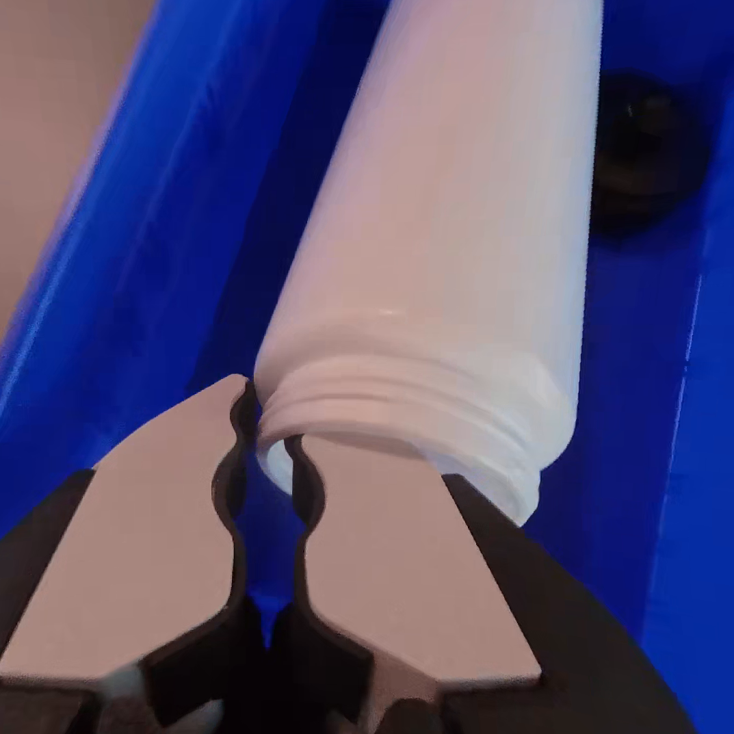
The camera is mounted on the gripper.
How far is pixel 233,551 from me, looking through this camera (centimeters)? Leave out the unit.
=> 7.6
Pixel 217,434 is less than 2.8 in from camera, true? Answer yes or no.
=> no
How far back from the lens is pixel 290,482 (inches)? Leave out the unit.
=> 5.0
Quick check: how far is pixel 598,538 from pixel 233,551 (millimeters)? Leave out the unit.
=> 178
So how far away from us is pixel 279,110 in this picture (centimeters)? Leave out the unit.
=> 23.3
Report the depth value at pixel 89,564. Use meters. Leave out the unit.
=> 0.069
